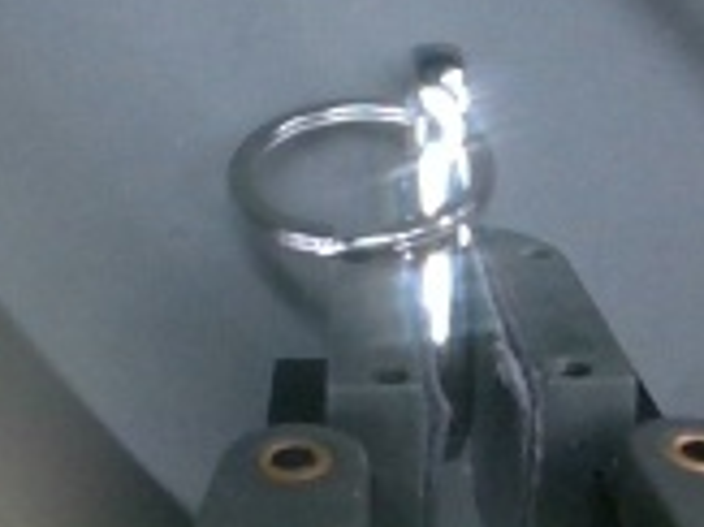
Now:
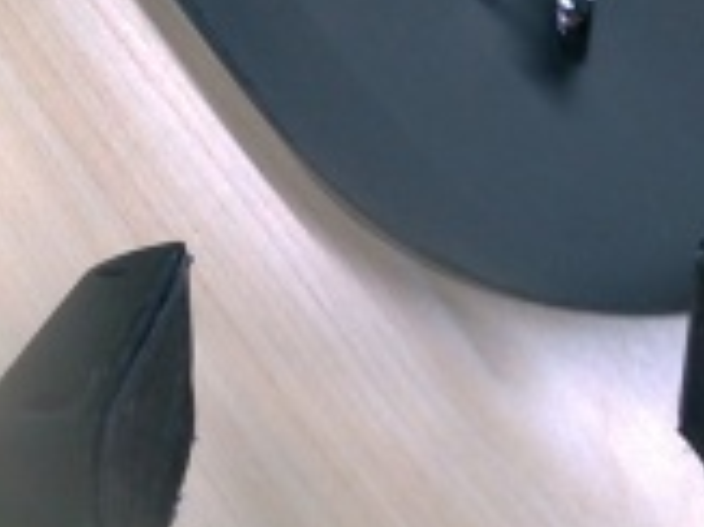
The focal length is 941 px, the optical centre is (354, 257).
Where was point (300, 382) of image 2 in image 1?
out of view
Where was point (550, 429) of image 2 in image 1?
out of view
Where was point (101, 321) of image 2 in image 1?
on the gripper
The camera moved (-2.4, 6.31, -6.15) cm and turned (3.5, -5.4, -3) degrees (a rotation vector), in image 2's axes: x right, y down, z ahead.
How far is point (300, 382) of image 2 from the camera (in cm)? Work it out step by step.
Match in image 1: out of view, so can't triangulate
Estimated depth ≈ 17.8 cm
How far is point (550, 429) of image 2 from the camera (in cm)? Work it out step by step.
Match in image 1: out of view, so can't triangulate
Estimated depth ≈ 17.6 cm
